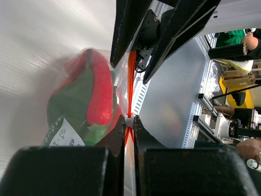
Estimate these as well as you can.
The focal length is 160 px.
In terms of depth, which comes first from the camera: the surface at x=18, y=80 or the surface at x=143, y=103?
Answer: The surface at x=18, y=80.
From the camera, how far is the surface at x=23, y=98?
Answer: Roughly 0.286 m.
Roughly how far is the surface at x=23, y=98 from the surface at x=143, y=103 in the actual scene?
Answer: Roughly 0.329 m.
